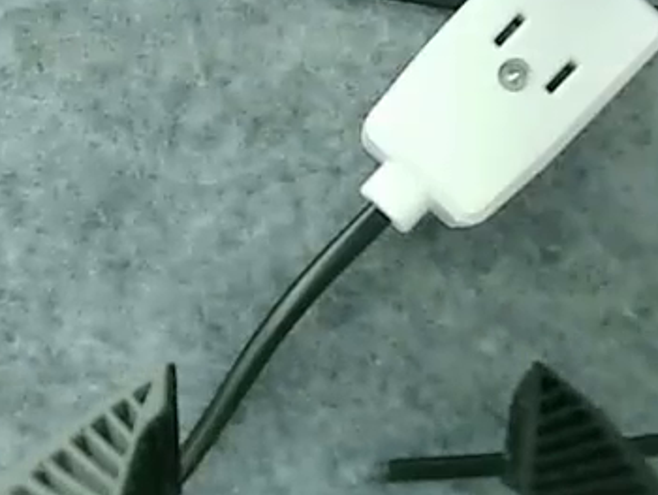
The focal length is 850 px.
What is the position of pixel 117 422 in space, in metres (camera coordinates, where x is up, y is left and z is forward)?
(-0.022, 0.027, 0.108)

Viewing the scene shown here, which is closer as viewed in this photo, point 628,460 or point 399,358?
point 628,460

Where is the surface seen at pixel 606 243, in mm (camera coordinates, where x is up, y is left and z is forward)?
(1, -51, 165)

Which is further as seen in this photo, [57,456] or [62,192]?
[62,192]

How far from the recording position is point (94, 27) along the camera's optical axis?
15.9 cm

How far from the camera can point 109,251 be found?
0.504 feet

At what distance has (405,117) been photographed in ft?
0.455

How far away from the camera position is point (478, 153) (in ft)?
0.455

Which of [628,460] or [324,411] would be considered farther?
[324,411]

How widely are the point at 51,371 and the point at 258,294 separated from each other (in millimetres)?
41

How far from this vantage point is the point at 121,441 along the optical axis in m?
0.106

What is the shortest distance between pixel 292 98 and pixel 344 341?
1.80 inches

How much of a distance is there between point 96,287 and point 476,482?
79 millimetres

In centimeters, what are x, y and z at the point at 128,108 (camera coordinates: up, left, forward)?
(2.6, 3.8, 15.7)

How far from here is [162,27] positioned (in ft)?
0.522

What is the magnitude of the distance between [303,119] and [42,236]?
53 millimetres

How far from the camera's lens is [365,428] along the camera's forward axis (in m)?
0.158

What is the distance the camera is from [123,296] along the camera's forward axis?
0.505 ft

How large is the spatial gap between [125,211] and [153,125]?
0.017 metres

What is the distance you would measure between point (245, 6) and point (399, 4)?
29 millimetres

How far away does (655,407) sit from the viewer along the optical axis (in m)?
0.167
